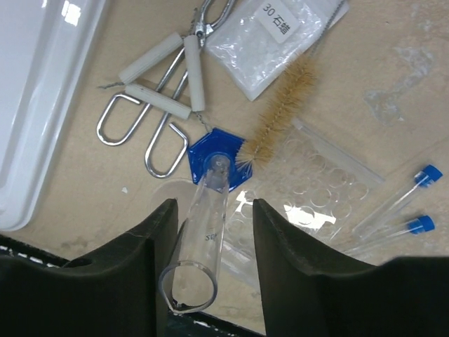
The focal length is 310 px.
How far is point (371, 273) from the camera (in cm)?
3.8
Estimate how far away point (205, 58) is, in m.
0.24
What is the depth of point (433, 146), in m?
0.24
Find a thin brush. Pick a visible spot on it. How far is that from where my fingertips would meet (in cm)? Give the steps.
Where the fingertips would meet: pixel (214, 204), depth ≈ 15.0 cm
Thin brush: pixel (296, 82), depth ≈ 23.5 cm
Forward = object depth - fingertip depth = 23.5 - 15.0 = 8.5 cm
Right of the fingertips ≈ 6.2 cm
Down from the fingertips ≈ -8.5 cm
Distance = √(forward² + right² + down²) = √(8.5² + 6.2² + (-8.5)²) = 13.5 cm
